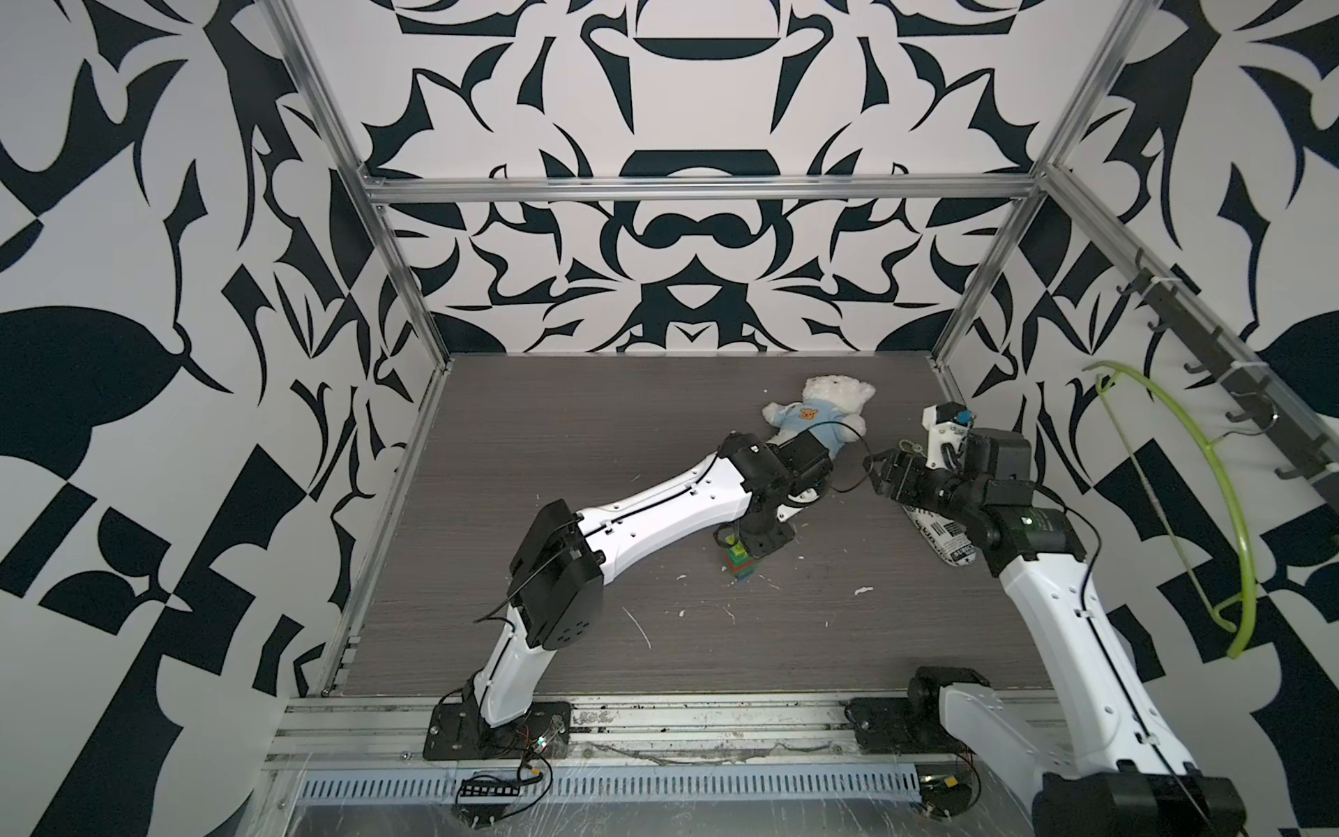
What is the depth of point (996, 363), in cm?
108.3
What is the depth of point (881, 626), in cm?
85.3
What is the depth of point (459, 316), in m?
1.18
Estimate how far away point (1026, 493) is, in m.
0.58
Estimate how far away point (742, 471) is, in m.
0.56
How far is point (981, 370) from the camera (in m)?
1.11
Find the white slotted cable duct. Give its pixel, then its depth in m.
(815, 781), 0.720 m
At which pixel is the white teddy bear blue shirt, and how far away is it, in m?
(828, 410), 1.014 m
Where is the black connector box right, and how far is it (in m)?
(941, 792), 0.730 m
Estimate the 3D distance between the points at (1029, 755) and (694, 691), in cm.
43.0
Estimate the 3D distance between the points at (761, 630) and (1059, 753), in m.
0.41
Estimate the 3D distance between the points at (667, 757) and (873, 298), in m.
0.96
